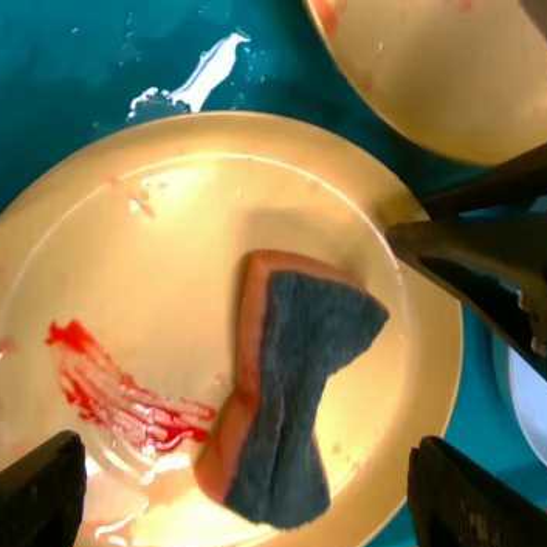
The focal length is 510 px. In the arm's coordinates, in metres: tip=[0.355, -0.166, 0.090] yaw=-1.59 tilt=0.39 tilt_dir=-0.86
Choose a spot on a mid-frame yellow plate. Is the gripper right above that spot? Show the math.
Mid-frame yellow plate: at (140, 265)
Going straight down, the gripper lands at: (171, 325)
Gap right in the image ≈ -0.010 m
Gap up in the image ≈ 0.023 m
Image right, in the arm's axes = (cos(yaw), sin(yaw)) = (cos(-1.59), sin(-1.59)) = (-0.019, -1.000)
Image up, in the arm's axes = (-sin(yaw), cos(yaw)) = (1.000, -0.019)
Move = gap right × image right + gap up × image up = -0.010 × (-0.019, -1.000) + 0.023 × (1.000, -0.019) = (0.023, 0.010) m
Target = tip + move = (0.355, -0.166) + (0.023, 0.010) = (0.378, -0.156) m
Distance to move = √(0.023² + 0.010²) = 0.025 m
Lined up (within 0.02 m)? 0.025 ≥ 0.02, so no
